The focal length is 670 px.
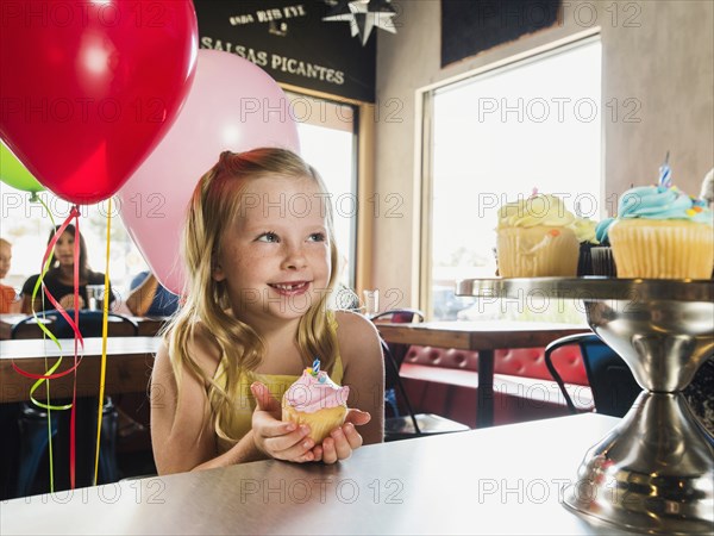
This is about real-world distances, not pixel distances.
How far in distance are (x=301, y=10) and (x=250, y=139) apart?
4578 millimetres

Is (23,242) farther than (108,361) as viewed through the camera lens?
Yes

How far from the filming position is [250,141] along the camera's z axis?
175 cm

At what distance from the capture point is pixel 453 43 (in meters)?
5.60

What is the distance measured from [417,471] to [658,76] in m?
4.14

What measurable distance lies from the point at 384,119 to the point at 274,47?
4.09 ft

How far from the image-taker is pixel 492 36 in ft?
17.3

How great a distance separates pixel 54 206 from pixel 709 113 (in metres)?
3.92

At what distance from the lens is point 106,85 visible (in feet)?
3.18

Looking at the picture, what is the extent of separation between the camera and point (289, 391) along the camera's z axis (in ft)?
2.66

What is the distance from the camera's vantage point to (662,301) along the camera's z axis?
0.58m

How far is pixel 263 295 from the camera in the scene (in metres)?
1.17

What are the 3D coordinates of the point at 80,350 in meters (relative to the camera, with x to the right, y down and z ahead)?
(-0.75, 0.23, 1.83)

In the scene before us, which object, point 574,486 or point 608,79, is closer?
point 574,486

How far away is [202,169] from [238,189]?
0.54 metres

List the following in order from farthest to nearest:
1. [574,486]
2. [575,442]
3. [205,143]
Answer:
[205,143], [575,442], [574,486]

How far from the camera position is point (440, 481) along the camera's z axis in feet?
2.19

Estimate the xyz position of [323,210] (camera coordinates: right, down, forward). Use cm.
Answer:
(-6, -11, 126)

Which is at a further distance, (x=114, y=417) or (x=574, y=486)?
(x=114, y=417)

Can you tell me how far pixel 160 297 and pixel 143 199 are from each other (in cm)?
263

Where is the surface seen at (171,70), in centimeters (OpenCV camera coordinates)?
(-28, -30, 102)

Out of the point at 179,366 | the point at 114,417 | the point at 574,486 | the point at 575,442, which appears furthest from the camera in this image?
the point at 114,417

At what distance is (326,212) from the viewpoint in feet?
4.25
